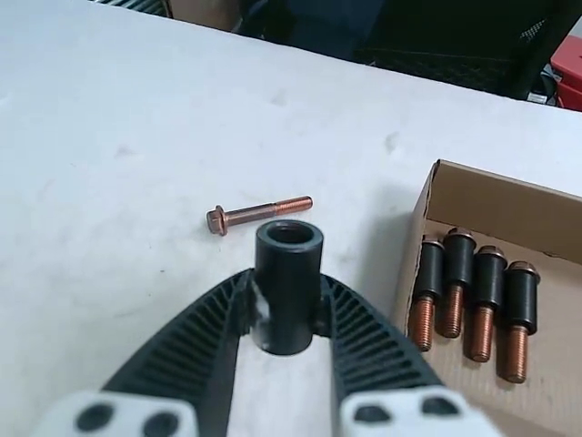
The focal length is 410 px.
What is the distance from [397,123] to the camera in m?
0.370

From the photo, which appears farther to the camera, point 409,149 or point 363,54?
point 363,54

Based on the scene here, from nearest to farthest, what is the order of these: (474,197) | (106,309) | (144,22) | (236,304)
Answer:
(236,304) < (106,309) < (474,197) < (144,22)

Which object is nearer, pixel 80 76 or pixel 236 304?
pixel 236 304

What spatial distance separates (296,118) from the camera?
0.364 meters

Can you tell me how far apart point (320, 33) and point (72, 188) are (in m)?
0.320

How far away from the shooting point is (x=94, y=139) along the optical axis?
0.325m

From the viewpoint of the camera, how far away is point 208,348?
0.096 meters

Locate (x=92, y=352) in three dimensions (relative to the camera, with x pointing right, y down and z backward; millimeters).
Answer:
(-108, 69, -213)

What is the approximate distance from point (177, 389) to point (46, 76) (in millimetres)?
399

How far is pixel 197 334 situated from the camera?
0.329ft

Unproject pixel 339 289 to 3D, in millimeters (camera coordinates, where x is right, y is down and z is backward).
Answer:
(12, 22, -124)

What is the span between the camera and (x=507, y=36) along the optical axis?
1.882 feet

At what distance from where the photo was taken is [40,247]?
254 millimetres

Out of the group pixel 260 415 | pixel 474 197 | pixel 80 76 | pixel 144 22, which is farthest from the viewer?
pixel 144 22

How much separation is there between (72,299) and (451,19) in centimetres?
55.6

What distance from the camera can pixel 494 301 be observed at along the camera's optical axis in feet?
0.763

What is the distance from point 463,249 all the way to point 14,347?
0.842ft

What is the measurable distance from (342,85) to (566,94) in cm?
82.6

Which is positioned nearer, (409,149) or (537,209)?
(537,209)

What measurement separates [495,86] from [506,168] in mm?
387

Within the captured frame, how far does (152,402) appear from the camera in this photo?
0.247ft

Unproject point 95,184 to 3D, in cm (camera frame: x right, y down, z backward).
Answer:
(-14.6, -2.5, -29.3)
